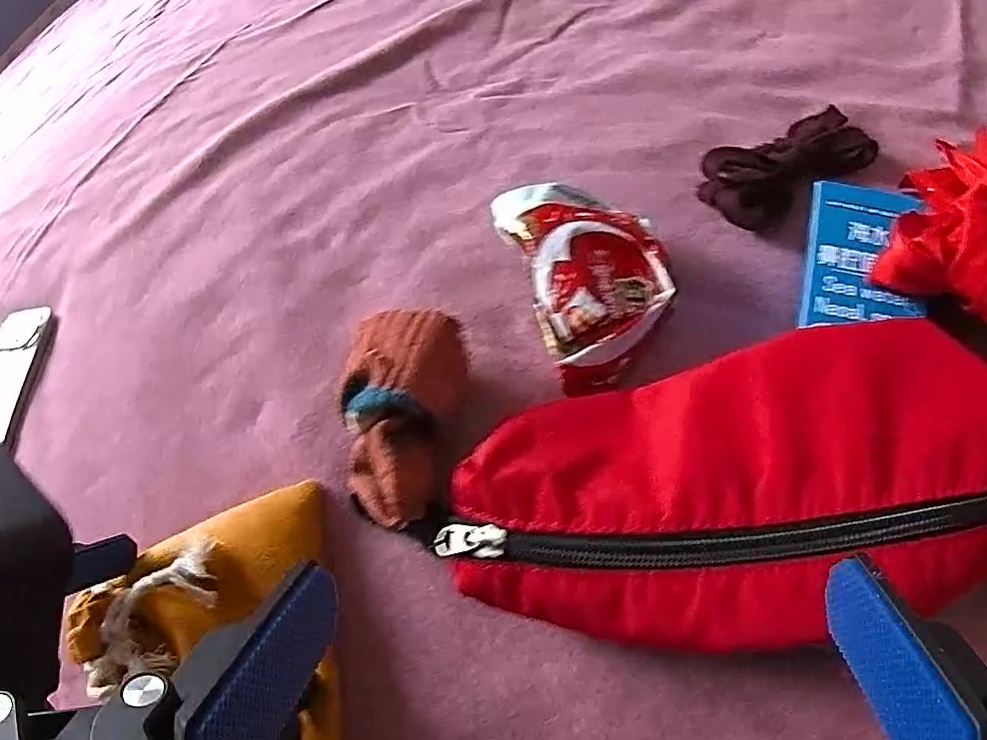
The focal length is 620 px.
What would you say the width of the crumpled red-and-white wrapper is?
5.6cm
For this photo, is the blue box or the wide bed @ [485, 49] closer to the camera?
the blue box
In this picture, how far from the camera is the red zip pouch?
17.0cm
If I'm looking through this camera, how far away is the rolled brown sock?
20.6cm
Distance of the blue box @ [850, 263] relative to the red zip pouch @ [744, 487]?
9.6cm
